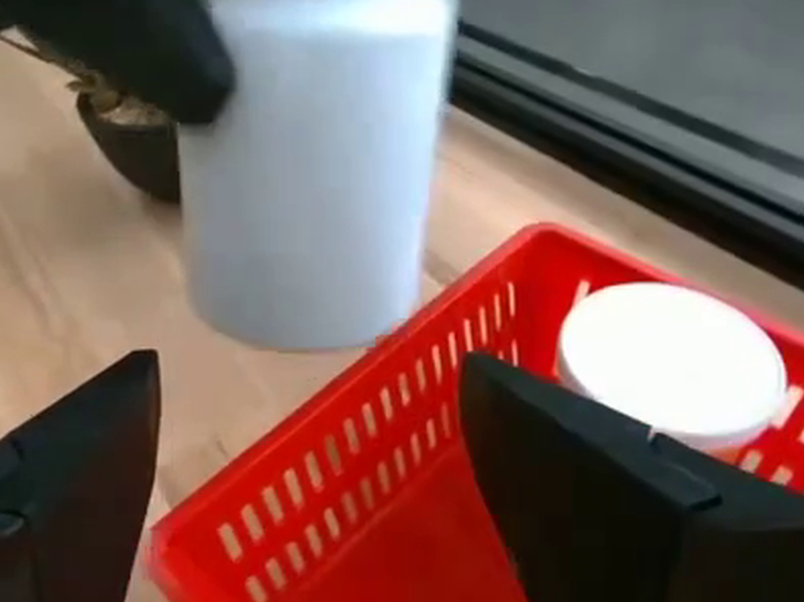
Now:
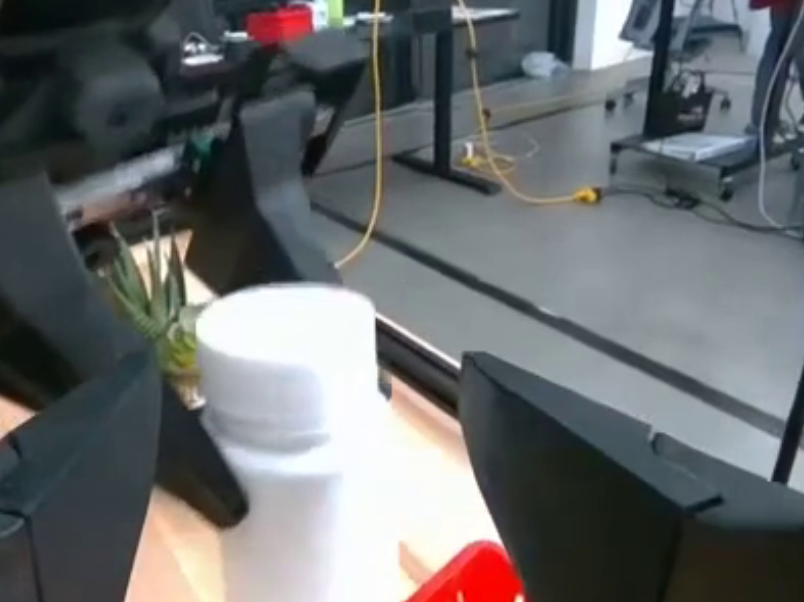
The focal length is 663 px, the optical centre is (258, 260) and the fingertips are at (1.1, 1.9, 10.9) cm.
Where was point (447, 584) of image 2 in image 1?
[494, 273]
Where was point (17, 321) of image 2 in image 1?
out of view
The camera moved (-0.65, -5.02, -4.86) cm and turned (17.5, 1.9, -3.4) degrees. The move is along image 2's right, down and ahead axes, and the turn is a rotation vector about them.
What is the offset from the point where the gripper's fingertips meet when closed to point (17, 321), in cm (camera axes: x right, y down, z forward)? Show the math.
Match in image 1: out of view, so can't triangulate
Estimated depth ≈ 12.6 cm
Right of the camera = (x - centre x) * depth / focal length = (17 - 258) * 12.6 / 663 = -4.6 cm
Down from the camera = (y - centre y) * depth / focal length = (321 - 260) * 12.6 / 663 = 1.2 cm
Offset = (right, down, depth) - fingertips = (-4.6, 1.2, 12.6) - (1.1, 1.9, 10.9) = (-5.7, -0.7, 1.7) cm
Between the fingers? no
